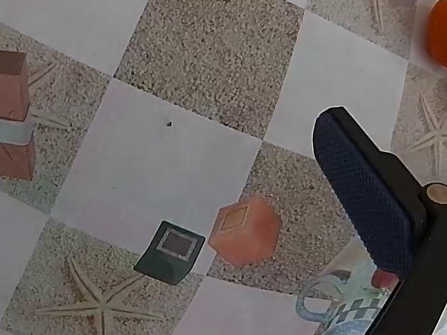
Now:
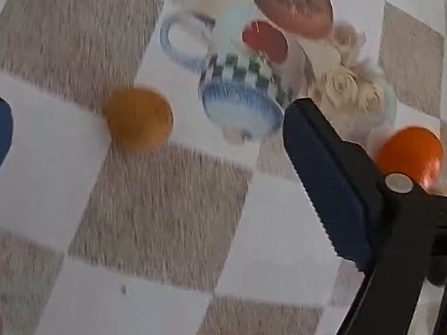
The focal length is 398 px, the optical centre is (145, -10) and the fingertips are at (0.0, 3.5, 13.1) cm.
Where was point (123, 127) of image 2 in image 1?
out of view
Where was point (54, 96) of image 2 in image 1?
out of view
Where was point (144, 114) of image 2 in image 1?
out of view
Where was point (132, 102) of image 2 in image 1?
out of view
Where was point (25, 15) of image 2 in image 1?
out of view
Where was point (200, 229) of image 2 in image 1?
[251, 62]
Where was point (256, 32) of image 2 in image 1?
out of view
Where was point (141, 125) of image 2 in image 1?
out of view
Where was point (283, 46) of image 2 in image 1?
out of view
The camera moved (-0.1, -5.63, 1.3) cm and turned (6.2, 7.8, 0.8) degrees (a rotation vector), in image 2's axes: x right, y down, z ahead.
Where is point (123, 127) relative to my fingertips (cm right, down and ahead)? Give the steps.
Same point in image 1: out of view, so can't triangulate
Depth ≈ 14.5 cm
Right of the camera ≈ -0.8 cm
Down from the camera ≈ 5.2 cm
From the fingertips = (right, down, depth) − fingertips = (-0.8, 5.2, 14.5) − (0.0, 3.5, 13.1) = (-0.8, 1.7, 1.4) cm
If I closed now, would that point be between the fingertips? no
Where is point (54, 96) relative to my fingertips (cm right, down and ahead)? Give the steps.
Same point in image 1: out of view, so can't triangulate
Depth ≈ 16.2 cm
Right of the camera ≈ -3.8 cm
Down from the camera ≈ 4.5 cm
From the fingertips = (right, down, depth) − fingertips = (-3.8, 4.5, 16.2) − (0.0, 3.5, 13.1) = (-3.8, 1.0, 3.1) cm
If I closed now, would that point be between the fingertips? no
